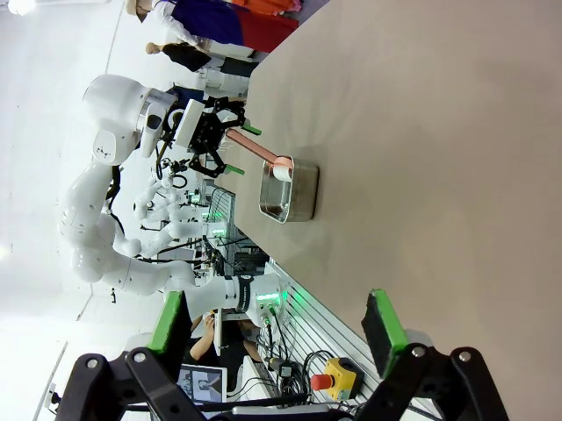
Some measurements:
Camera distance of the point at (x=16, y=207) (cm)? Estimated at 330.1 centimetres.
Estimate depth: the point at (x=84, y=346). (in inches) The depth is 131.1 inches.
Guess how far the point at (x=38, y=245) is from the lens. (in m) Around 3.524 metres.
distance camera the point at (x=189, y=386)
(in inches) The point at (x=189, y=386) sits about 44.9 inches away.
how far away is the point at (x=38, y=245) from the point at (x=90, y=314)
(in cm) 129.4 centimetres
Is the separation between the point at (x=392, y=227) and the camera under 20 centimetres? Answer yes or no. No
